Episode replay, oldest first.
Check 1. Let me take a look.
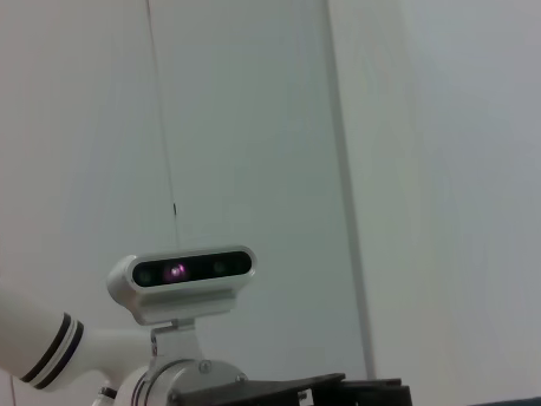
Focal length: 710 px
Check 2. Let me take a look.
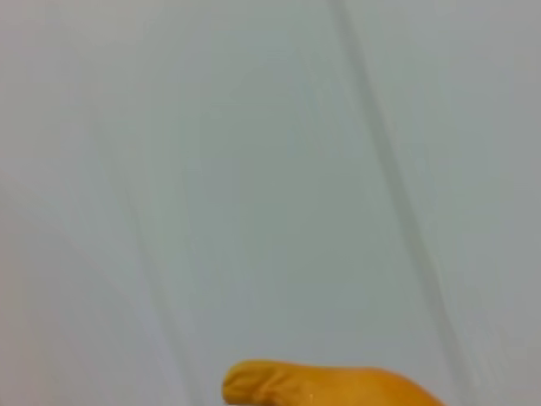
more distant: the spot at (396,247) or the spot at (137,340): spot at (137,340)
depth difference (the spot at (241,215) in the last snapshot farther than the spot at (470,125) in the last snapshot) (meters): 0.2
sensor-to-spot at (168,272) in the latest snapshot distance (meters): 0.7
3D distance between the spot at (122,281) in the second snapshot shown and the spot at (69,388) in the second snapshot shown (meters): 0.3
